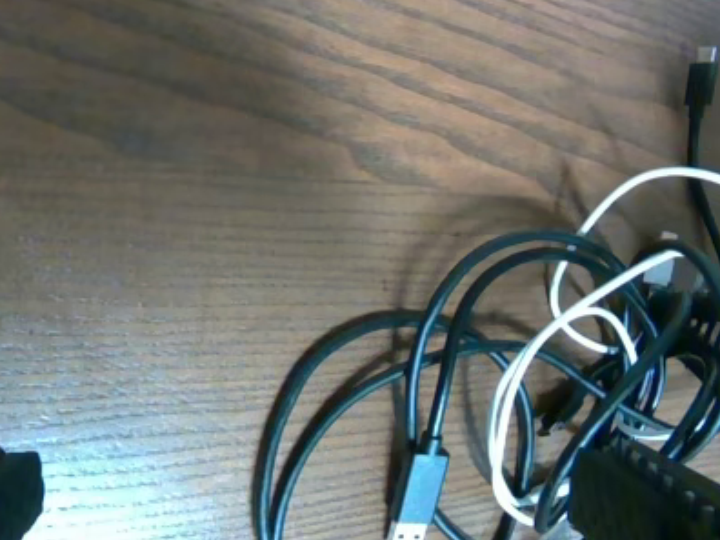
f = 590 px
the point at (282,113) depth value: 19.1 centimeters
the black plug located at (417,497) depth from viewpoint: 20.7 centimeters
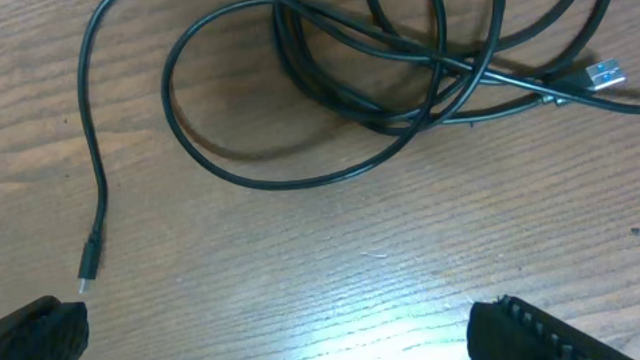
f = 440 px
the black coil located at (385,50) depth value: 23.4 centimeters
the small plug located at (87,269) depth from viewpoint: 23.7 centimeters
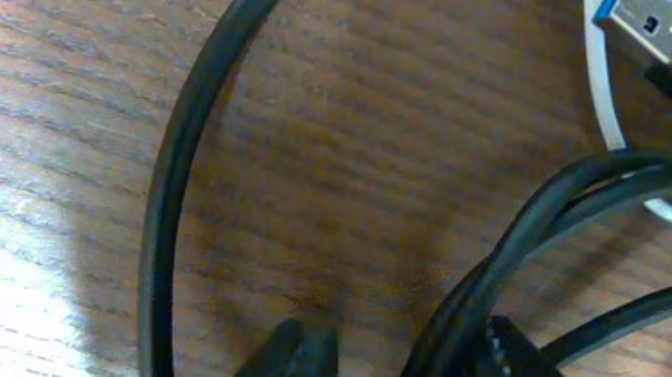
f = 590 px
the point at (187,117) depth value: 8.8 centimeters
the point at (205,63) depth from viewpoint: 8.7 centimeters
